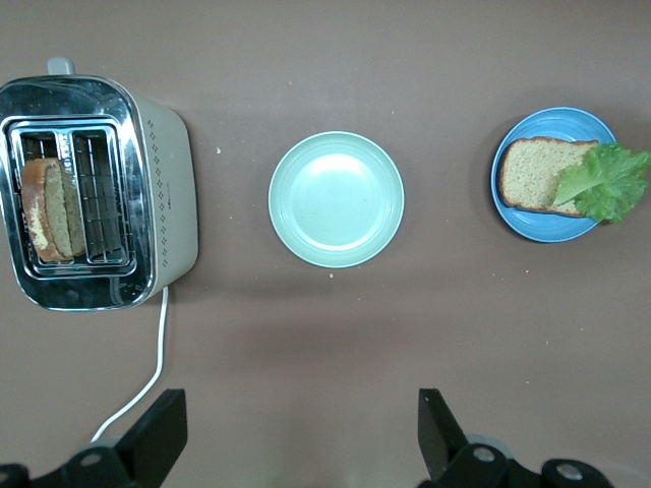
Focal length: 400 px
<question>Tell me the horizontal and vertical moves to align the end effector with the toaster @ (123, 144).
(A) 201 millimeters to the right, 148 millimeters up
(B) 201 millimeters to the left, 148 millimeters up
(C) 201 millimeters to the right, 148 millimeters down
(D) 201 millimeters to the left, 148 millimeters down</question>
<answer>B</answer>
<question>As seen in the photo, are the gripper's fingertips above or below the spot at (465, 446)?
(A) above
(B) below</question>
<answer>A</answer>
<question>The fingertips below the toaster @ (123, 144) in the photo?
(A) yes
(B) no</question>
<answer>A</answer>
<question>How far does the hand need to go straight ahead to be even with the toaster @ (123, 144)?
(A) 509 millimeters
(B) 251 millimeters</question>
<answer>B</answer>
